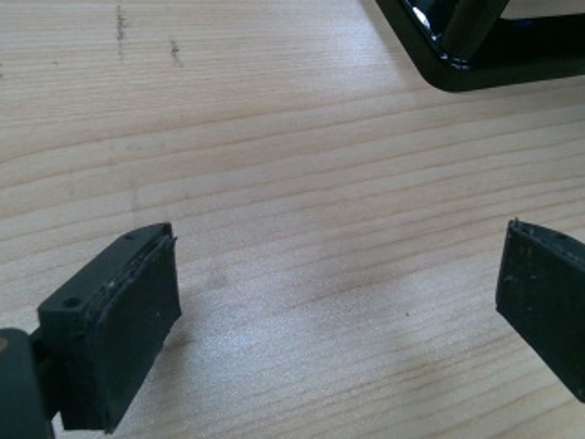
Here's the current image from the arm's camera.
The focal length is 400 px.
Input: How much distance lies between the surface at [99, 346] and the surface at [238, 328], point to point (mm)? Digits only.
Output: 56
Input: Of the surface at [439, 253] and the surface at [99, 346], which sits deeper in the scene?
Output: surface at [439, 253]
Input: The surface at [238, 328] — depth (mm)? Digits only.
Output: 115
Input: From where this photo was taken, how far away is the surface at [57, 304] (mm)? Digits only.
Output: 61
Input: Compute the depth of the surface at [63, 246] in camera coordinates. Use mm. Digits only.
Output: 121
Input: How distant is the surface at [560, 396] from the surface at [63, 246] (mm)? Digits only.
Output: 156
Input: Tell me if the surface at [353, 213] is beyond 100 millimetres from the camera.
Output: Yes
Input: How far back from the lens is the surface at [560, 396] (mm)? Digits only.
Output: 116
